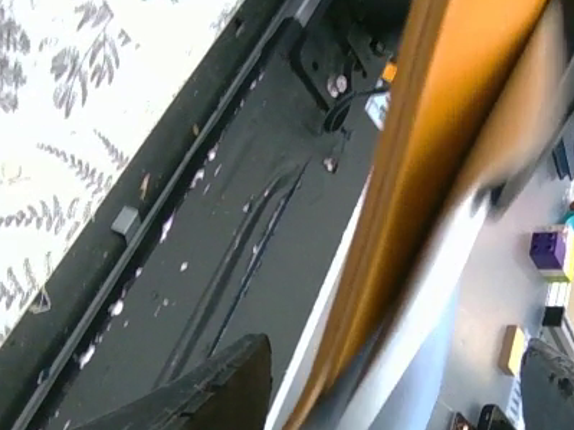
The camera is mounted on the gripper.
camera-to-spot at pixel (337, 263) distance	43 cm
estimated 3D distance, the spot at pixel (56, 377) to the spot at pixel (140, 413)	21 cm
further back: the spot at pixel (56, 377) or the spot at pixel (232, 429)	the spot at pixel (56, 377)
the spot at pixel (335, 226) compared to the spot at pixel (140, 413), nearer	the spot at pixel (140, 413)
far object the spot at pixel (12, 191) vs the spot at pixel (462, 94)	the spot at pixel (12, 191)
